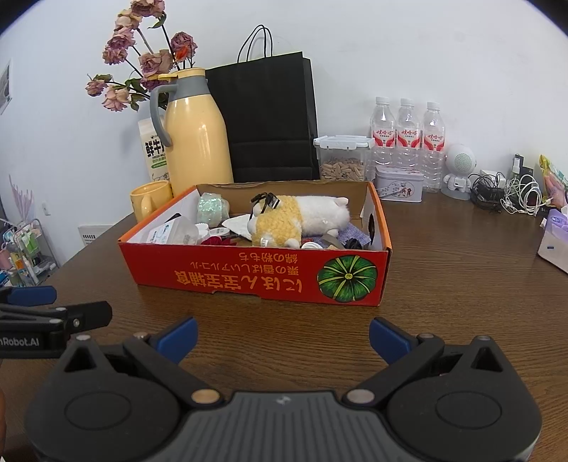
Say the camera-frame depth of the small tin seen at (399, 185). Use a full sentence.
From where the picture was taken, the small tin seen at (399, 185) is about 19.9 in away.
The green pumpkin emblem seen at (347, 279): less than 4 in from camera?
nope
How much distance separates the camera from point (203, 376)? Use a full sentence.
Relative to the camera, point (203, 376) sits at a depth of 8.3 in.
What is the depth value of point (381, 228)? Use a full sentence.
From the viewpoint of this photo, point (381, 228) is 10.7 in away.
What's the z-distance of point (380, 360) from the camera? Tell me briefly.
In camera coordinates, point (380, 360) has a depth of 8.3 in.
